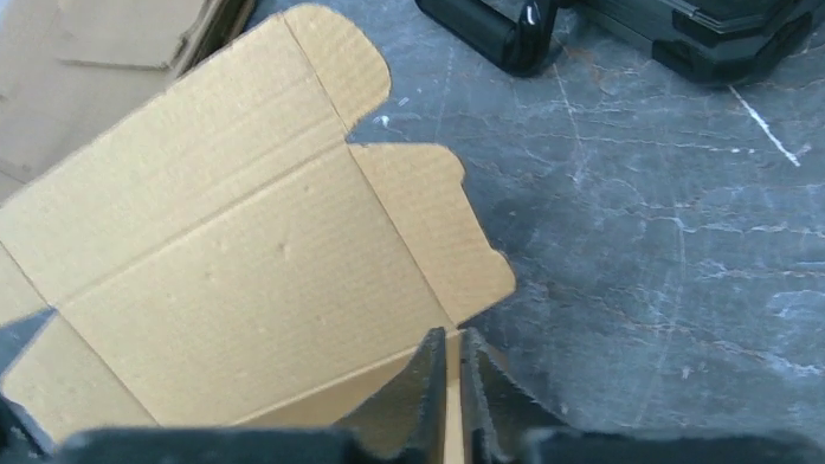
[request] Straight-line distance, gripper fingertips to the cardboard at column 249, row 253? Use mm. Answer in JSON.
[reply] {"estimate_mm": 99}
